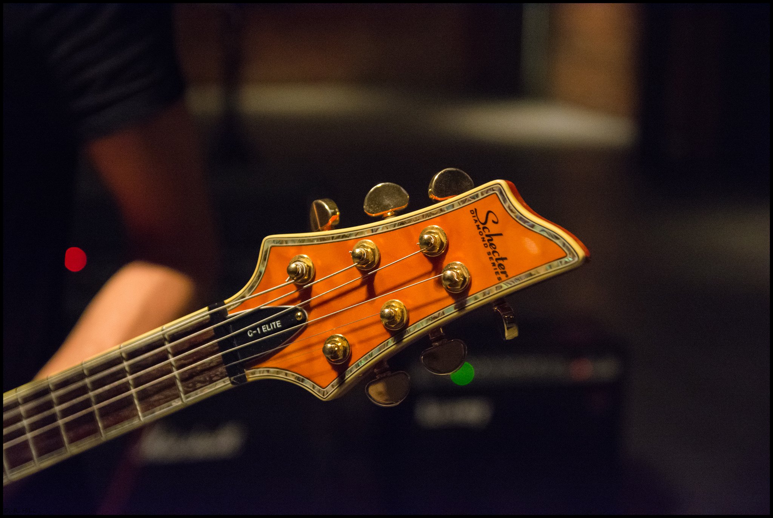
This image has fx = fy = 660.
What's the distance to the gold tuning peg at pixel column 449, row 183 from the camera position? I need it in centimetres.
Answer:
~34.9 cm
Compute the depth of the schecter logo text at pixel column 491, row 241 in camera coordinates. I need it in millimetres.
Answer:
~335 mm
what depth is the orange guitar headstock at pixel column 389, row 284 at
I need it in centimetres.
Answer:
~36.3 cm
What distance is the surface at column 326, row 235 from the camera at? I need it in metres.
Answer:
~0.371 m
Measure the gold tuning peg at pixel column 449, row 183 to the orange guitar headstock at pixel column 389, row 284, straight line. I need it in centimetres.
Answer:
~6.4 cm
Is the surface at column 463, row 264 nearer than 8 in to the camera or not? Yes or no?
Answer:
no
